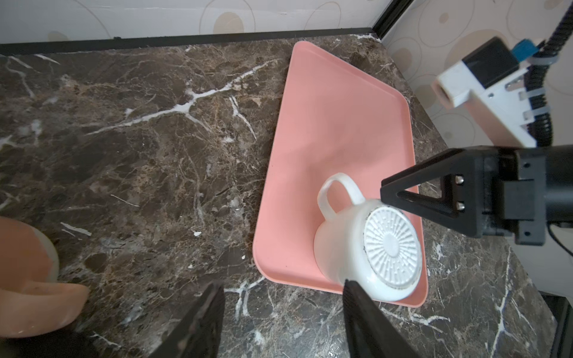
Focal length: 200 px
Q1. please estimate depth for the tray at (326, 123)
Answer in a sentence.
A1. The depth is 335mm.

Q2. please estimate depth for the mug at (366, 248)
Answer in a sentence.
A2. The depth is 181mm.

Q3. please estimate depth for the surface at (163, 12)
Answer in a sentence.
A3. The depth is 283mm.

Q4. please estimate depth for the surface at (160, 102)
Answer in a sentence.
A4. The depth is 250mm.

Q5. please estimate depth for the surface at (308, 132)
Answer in a sentence.
A5. The depth is 316mm.

Q6. please estimate depth for the surface at (346, 223)
Answer in a sentence.
A6. The depth is 200mm.

Q7. What distance is the surface at (225, 205) from the camera at? Tell me briefly.
A7. About 239mm.

Q8. Quick check: how far is the tray at (326, 123) from the mug at (366, 248)? Tell me briefly.
A8. Roughly 211mm in a straight line.

